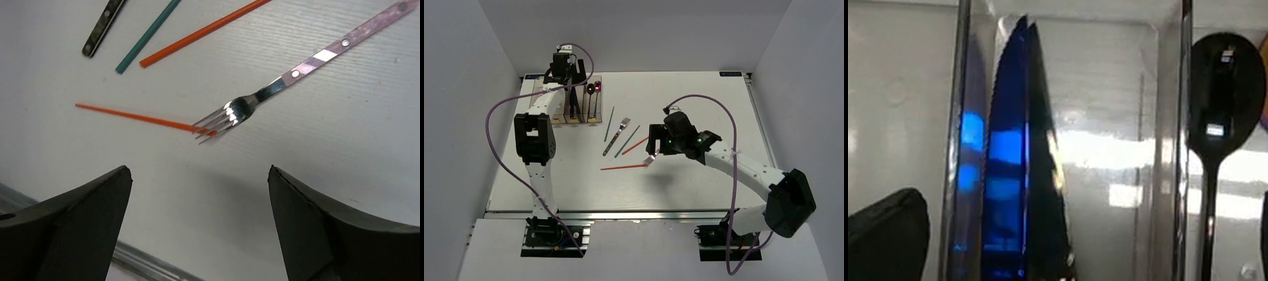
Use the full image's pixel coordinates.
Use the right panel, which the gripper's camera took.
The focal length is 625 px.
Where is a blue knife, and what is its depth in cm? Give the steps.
Position in the image: (1005, 274)
Edges: (981, 264), (1024, 264)
Span in the image = 1024 - 981 = 43 px
Real span ≈ 1.8 cm
Depth = focal length × real span / span in the image = 625 × 1.8 / 43 = 26.2 cm
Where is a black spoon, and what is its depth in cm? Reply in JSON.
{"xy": [1225, 91], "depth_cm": 25.4}
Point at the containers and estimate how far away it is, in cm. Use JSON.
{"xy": [856, 113], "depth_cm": 27.0}
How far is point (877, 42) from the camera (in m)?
0.274
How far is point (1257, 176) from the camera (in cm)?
27.6
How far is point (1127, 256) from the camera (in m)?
0.269
